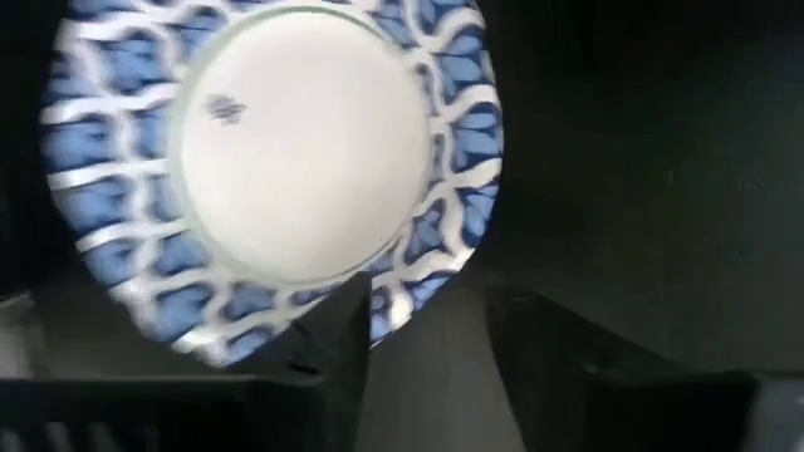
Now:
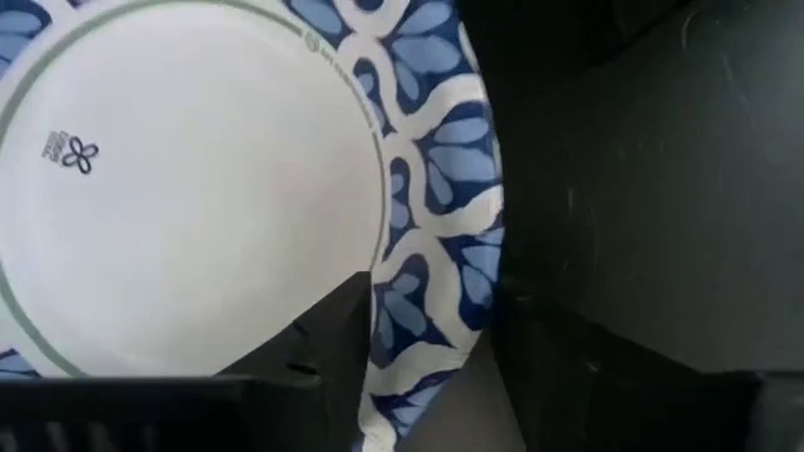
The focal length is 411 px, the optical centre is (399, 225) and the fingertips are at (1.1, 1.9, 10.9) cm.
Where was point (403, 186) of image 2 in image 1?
[440, 152]
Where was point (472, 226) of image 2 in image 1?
[476, 182]
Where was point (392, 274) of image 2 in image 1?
[424, 211]
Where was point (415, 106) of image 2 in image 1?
[451, 100]
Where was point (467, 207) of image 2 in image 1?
[474, 170]
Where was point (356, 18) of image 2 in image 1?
[420, 37]
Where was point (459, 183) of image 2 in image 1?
[471, 154]
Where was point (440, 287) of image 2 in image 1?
[451, 218]
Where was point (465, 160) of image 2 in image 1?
[477, 139]
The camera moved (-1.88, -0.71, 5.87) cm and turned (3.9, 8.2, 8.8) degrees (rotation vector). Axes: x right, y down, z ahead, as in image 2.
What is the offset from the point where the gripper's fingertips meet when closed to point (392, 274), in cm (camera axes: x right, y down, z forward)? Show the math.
Match in image 1: (424, 211)
Lens distortion: small
Without the rotation = (424, 211) rotated by (-3.9, -8.2, -8.8) degrees = (365, 240)
Shift in y = 240 - 274 = -34 px
Pixels from centre = 240 - 225 = 15 px
Depth = (focal length * move down - pixels from centre * move ahead) / shift = (411 * (-0.71) - 15 * 5.87) / (-34) = (-291.81 - 88.05) / (-34) = -379.86 / (-34) = 11.2 cm
Right of the camera = (x - centre x) * depth / focal length = (392 - 399) * 11.2 / 411 = -0.2 cm
Down from the camera = (y - centre y) * depth / focal length = (274 - 225) * 11.2 / 411 = 1.3 cm
From the fingertips = (right, down, depth) - fingertips = (-0.2, 1.3, 11.2) - (1.1, 1.9, 10.9) = (-1.3, -0.6, 0.3) cm
Between the fingers? yes
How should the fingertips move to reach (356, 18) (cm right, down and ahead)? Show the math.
Match in image 1: (420, 37)
Lens distortion: small
Without the rotation = (420, 37) rotated by (-3.9, -8.2, -8.8) degrees = (335, 72)
Shift in y = 72 - 18 = 54 px
Pixels from centre = 72 - 225 = -153 px
Depth = (focal length * move down - pixels from centre * move ahead) / shift = (411 * (-0.71) - (-153) * 5.87) / 54 = (-291.81 - (-898.11)) / 54 = 606.3 / 54 = 11.2 cm
Right of the camera = (x - centre x) * depth / focal length = (356 - 399) * 11.2 / 411 = -1.2 cm
Down from the camera = (y - centre y) * depth / focal length = (18 - 225) * 11.2 / 411 = -5.6 cm
From the fingertips = (right, down, depth) - fingertips = (-1.2, -5.6, 11.2) - (1.1, 1.9, 10.9) = (-2.3, -7.5, 0.3) cm
Between the fingers? no
